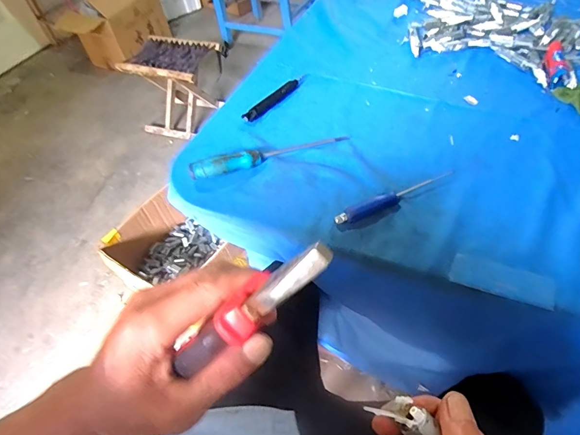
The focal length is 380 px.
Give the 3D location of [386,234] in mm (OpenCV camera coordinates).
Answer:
(125, 22, 487)

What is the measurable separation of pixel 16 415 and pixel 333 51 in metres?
0.740

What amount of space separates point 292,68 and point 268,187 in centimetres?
32.1

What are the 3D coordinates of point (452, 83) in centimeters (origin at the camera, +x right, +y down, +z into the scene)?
(29.8, -24.6, 68.0)

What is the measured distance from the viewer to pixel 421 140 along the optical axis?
1.943 ft

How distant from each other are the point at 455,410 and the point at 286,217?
0.342 meters

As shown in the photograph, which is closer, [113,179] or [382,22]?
[382,22]

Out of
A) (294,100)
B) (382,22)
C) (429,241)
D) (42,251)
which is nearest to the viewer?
(429,241)

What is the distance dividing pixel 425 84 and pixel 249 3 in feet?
6.134

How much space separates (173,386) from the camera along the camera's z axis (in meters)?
0.221

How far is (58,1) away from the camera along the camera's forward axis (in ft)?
6.590

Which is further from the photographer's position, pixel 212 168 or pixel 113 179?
pixel 113 179

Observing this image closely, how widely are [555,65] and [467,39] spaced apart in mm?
175

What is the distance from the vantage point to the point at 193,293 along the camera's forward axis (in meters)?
0.221

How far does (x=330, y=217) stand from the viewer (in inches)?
20.29

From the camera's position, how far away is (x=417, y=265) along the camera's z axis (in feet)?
1.488

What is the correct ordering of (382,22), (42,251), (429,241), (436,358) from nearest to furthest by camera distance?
(429,241), (436,358), (382,22), (42,251)

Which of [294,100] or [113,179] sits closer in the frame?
[294,100]

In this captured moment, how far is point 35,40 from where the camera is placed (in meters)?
2.142

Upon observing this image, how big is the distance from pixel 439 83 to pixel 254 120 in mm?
344

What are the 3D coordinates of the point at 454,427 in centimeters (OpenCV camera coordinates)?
(10.0, 12.7, 22.4)

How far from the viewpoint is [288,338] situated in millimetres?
575

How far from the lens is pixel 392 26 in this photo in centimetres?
82.3
